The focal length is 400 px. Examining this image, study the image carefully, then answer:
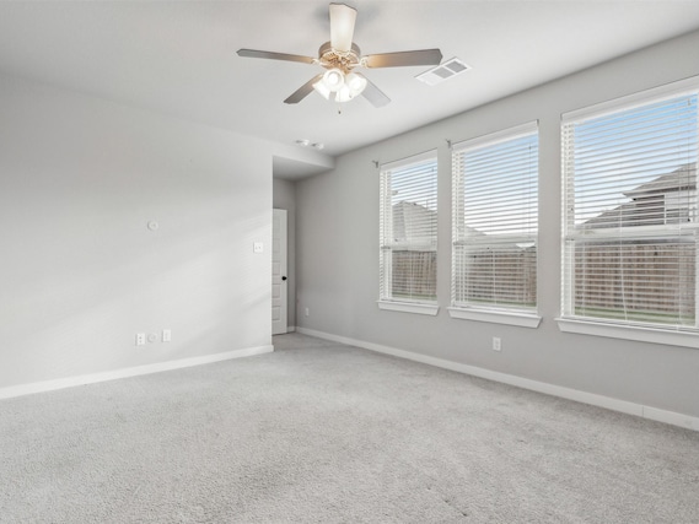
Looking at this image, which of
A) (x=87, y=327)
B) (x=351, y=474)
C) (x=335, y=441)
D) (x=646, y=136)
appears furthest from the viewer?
(x=87, y=327)

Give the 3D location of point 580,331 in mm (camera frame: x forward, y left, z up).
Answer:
(3360, -1914, -582)

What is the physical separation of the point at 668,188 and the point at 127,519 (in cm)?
392

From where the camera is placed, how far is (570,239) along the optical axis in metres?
3.47

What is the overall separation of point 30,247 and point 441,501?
12.6 feet

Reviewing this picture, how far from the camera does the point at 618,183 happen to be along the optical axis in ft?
10.5

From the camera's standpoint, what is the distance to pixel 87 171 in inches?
148

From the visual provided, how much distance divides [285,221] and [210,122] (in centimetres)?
227

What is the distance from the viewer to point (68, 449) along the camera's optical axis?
2414mm

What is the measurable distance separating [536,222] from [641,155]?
917 millimetres

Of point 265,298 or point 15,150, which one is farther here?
point 265,298

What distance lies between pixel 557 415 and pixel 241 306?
3.50 m

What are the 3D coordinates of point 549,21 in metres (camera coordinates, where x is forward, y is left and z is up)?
(2.66, -1.31, 1.58)

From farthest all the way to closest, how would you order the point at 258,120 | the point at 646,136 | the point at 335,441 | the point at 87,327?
1. the point at 258,120
2. the point at 87,327
3. the point at 646,136
4. the point at 335,441

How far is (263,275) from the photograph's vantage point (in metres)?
5.13

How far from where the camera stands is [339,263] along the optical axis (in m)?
5.83

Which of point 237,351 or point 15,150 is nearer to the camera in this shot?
point 15,150

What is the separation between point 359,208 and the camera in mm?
5498

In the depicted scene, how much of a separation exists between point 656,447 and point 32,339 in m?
4.83

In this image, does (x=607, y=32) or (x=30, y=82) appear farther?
(x=30, y=82)

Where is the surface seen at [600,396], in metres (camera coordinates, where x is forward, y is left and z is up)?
(3.24, -2.00, -1.08)

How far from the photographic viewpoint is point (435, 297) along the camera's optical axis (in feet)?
15.1

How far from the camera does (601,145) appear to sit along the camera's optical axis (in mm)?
3301
